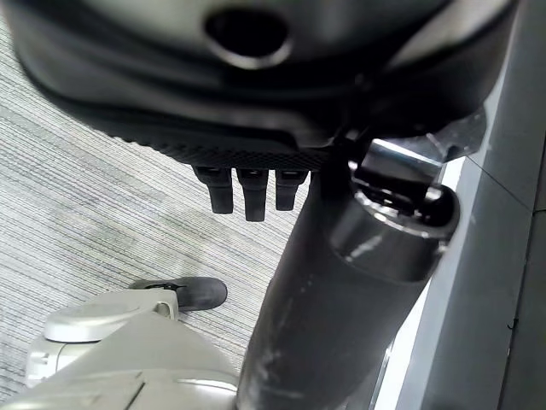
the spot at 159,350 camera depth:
0.16 m
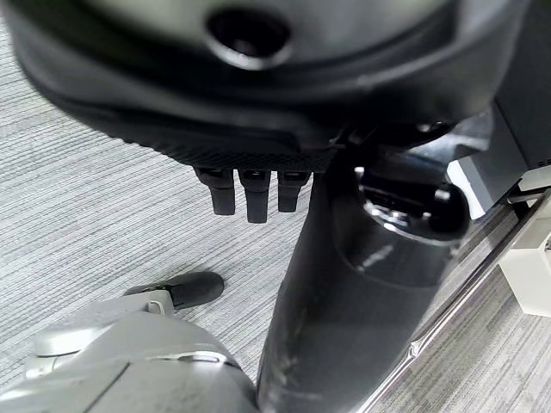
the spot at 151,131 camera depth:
0.06 m
